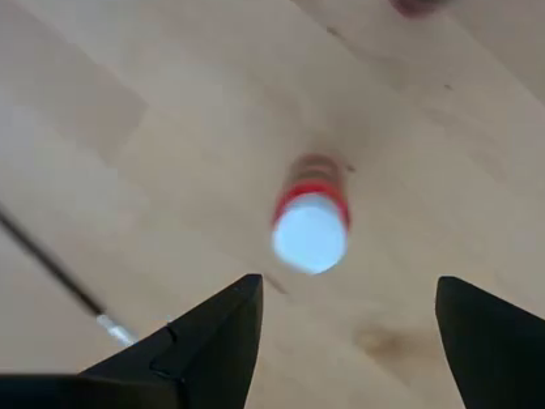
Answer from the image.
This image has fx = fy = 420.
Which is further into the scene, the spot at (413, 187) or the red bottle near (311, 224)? The spot at (413, 187) sits farther back.
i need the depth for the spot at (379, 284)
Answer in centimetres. About 26.4 centimetres from the camera.
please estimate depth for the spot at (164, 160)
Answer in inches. Somewhere near 10.2 inches.
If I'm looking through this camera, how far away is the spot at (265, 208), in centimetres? 25.9 centimetres from the camera.
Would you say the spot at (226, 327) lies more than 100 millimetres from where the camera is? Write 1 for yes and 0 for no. 0
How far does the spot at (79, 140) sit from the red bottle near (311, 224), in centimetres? Estimated: 17.3 centimetres.
